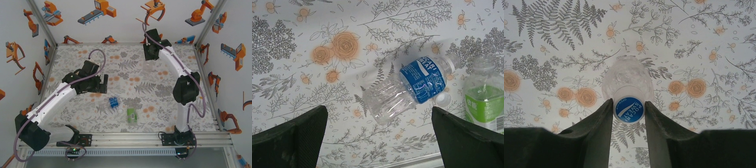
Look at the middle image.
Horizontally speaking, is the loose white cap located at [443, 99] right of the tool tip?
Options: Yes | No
Yes
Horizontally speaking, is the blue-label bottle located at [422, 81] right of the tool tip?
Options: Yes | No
Yes
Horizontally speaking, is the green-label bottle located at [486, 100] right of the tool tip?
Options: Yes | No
Yes
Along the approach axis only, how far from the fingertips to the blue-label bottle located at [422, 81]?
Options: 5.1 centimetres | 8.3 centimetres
8.3 centimetres
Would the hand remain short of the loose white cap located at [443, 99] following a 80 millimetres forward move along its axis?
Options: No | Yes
Yes
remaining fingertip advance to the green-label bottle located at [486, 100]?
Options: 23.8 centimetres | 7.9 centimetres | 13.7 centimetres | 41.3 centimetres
7.9 centimetres
